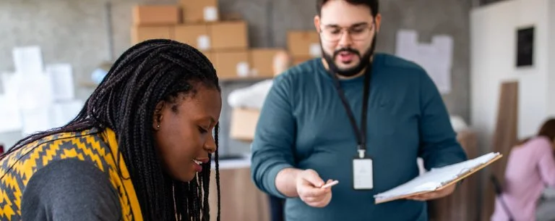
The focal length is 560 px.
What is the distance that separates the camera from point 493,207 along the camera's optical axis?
163 inches

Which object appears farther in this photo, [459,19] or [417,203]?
[459,19]

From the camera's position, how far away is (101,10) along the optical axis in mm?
4520

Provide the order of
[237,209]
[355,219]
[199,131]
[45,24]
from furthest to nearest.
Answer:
1. [45,24]
2. [237,209]
3. [355,219]
4. [199,131]

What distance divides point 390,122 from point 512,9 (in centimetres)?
327

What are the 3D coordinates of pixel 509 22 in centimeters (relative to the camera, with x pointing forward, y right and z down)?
(431, 179, -68)

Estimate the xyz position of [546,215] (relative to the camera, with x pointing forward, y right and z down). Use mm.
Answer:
(3459, 1668, 649)

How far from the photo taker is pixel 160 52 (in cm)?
88

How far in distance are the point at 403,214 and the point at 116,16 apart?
364cm

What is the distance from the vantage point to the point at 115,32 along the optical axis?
455cm

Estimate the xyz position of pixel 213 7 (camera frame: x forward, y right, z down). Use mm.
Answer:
(4391, -503, -807)

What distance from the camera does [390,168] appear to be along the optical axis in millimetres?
1459

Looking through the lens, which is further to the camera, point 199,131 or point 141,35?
point 141,35

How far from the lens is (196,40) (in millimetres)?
4344

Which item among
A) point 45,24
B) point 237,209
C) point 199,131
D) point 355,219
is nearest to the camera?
point 199,131

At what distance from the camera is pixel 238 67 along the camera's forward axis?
14.5 feet

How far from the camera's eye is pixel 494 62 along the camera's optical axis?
15.0ft

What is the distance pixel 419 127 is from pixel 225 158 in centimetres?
272

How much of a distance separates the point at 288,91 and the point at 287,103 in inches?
1.3

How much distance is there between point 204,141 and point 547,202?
127 inches

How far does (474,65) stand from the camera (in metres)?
4.95

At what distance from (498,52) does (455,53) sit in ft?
1.74

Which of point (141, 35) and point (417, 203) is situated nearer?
point (417, 203)
